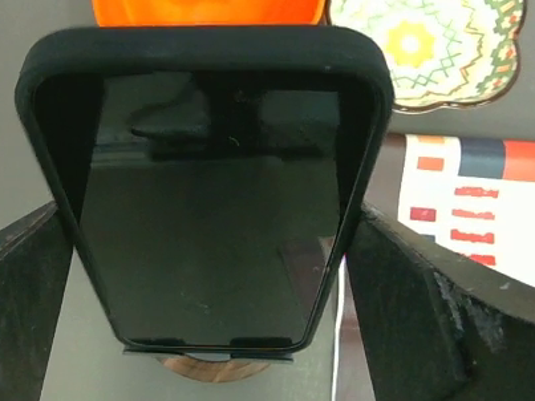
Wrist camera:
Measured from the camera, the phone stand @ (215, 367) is 26 centimetres away.
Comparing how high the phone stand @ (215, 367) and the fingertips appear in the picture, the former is lower.
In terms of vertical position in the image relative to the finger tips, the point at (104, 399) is further down.
